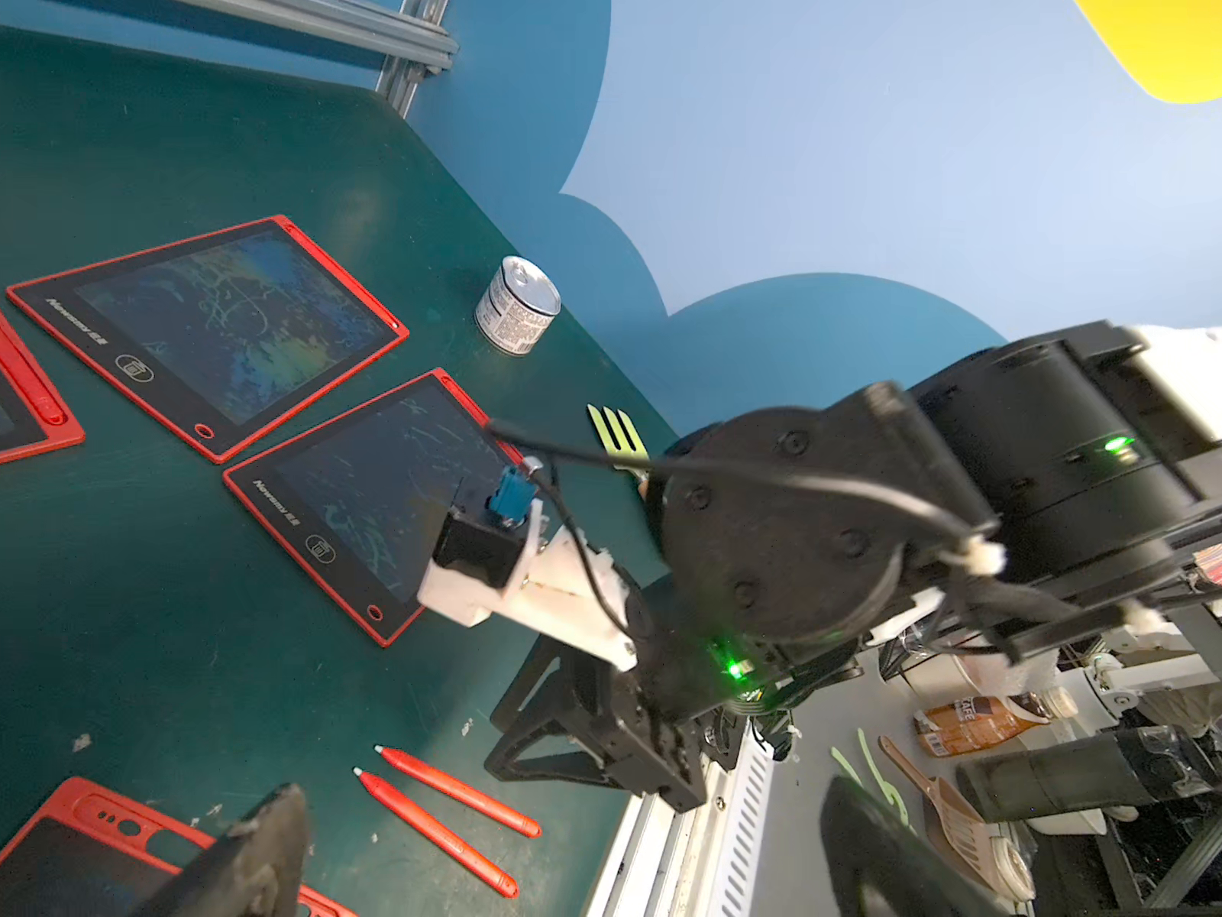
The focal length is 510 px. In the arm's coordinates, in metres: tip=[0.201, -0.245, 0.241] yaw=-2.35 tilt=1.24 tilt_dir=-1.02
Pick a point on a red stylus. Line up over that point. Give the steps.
Red stylus: at (399, 759)
Spot straight below the gripper: (289, 891)
Offset right in the image ≈ 0.041 m
Offset up in the image ≈ 0.060 m
Image right, in the arm's axes = (cos(yaw), sin(yaw)) = (cos(-2.35), sin(-2.35)) = (-0.703, -0.711)
Image up, in the arm's axes = (-sin(yaw), cos(yaw)) = (0.711, -0.703)
Move = offset right × image right + offset up × image up = 0.041 × (-0.703, -0.711) + 0.060 × (0.711, -0.703) = (0.014, -0.071) m
Goal = tip + move = (0.201, -0.245) + (0.014, -0.071) = (0.215, -0.316) m
Length of the move = √(0.014² + (-0.071)²) = 0.072 m
Lined up before the move (within 0.02 m)? 0.072 ≥ 0.02, so no
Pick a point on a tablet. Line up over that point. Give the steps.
Tablet: at (226, 326)
Spot straight below the gripper: (289, 891)
Offset right in the image ≈ -0.140 m
Offset up in the image ≈ 0.297 m
Image right, in the arm's axes = (cos(yaw), sin(yaw)) = (cos(-2.35), sin(-2.35)) = (-0.703, -0.711)
Image up, in the arm's axes = (-sin(yaw), cos(yaw)) = (0.711, -0.703)
Move = offset right × image right + offset up × image up = -0.140 × (-0.703, -0.711) + 0.297 × (0.711, -0.703) = (0.310, -0.109) m
Goal = tip + move = (0.201, -0.245) + (0.310, -0.109) = (0.511, -0.354) m
Length of the move = √(0.310² + (-0.109)²) = 0.329 m
Lined up before the move (within 0.02 m)? 0.329 ≥ 0.02, so no
